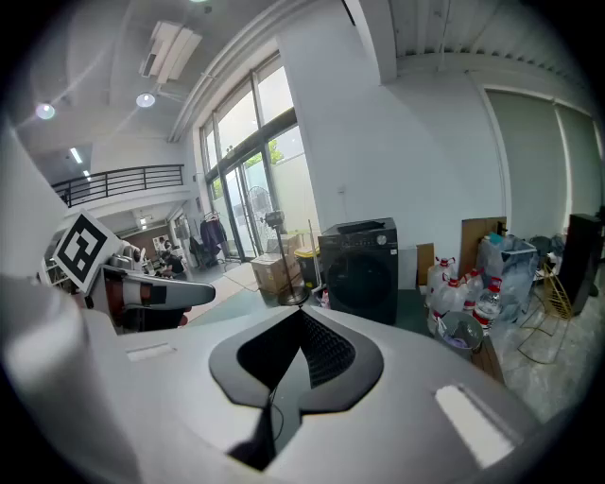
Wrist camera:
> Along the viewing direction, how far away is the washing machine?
Roughly 100 cm
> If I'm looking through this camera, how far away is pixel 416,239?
Roughly 133 cm
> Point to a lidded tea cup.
Not in frame
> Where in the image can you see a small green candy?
No small green candy visible
